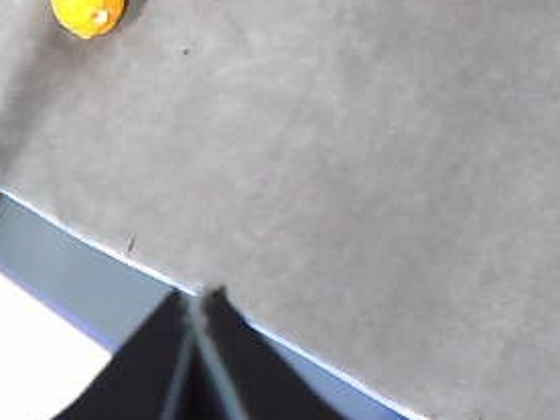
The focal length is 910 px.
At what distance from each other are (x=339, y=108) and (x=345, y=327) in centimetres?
10.7

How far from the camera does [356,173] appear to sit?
0.434m

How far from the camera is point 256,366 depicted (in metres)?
0.106

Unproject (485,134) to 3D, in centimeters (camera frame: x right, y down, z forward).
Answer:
(8.8, -3.3, 40.1)

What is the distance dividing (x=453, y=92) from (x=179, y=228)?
16.3cm

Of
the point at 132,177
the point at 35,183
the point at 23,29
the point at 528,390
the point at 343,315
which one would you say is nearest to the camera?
the point at 528,390

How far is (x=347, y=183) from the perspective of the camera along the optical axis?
1.428ft

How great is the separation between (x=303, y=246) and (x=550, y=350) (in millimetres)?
125

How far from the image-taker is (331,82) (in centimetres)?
45.7

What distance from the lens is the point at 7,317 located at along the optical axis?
556mm

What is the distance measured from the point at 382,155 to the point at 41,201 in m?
0.239

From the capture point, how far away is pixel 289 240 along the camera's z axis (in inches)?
17.58

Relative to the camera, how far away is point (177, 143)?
0.508 meters

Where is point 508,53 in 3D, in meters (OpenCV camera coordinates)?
(0.099, -0.069, 0.405)

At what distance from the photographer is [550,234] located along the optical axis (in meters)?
0.374

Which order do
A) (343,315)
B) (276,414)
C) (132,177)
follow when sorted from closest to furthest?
(276,414), (343,315), (132,177)

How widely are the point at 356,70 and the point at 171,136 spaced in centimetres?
12.0

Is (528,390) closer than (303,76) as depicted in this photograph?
Yes

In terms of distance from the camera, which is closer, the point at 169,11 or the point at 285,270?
the point at 285,270

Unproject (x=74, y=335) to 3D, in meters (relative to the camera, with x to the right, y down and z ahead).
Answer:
(-0.117, 0.071, 0.518)

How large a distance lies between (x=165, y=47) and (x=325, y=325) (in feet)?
0.677

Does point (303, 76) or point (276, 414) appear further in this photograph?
point (303, 76)

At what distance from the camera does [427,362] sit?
39.0cm
